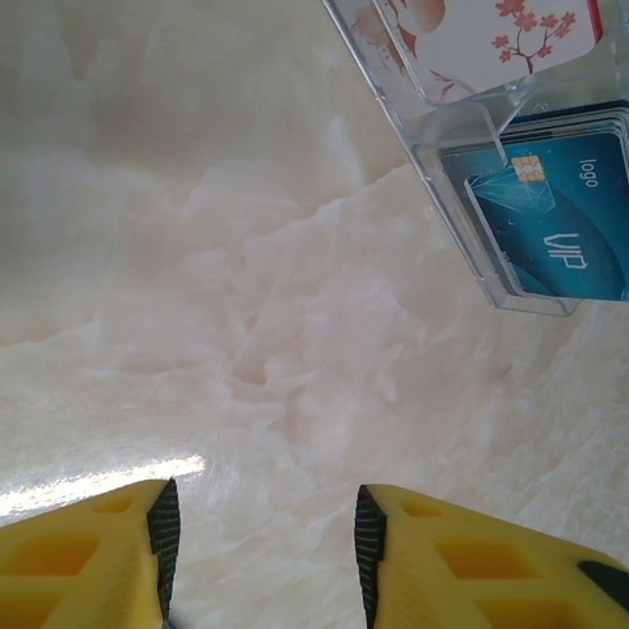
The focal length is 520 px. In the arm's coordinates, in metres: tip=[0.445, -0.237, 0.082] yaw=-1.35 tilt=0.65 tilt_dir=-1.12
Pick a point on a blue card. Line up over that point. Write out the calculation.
Blue card: at (556, 210)
Where the gripper would land: (132, 384)
Error right in the picture ≈ 0.143 m
Error up in the picture ≈ 0.043 m
Picture right, in the arm's axes = (cos(yaw), sin(yaw)) = (cos(-1.35), sin(-1.35)) = (0.219, -0.976)
Picture up, in the arm's axes = (-sin(yaw), cos(yaw)) = (0.976, 0.219)
Move = error right × picture right + error up × picture up = 0.143 × (0.219, -0.976) + 0.043 × (0.976, 0.219) = (0.073, -0.130) m
New position = tip + move = (0.445, -0.237) + (0.073, -0.130) = (0.518, -0.367) m
Distance to move = √(0.073² + (-0.130)²) = 0.149 m
Lined up already (within 0.02 m)? 0.149 ≥ 0.02, so no
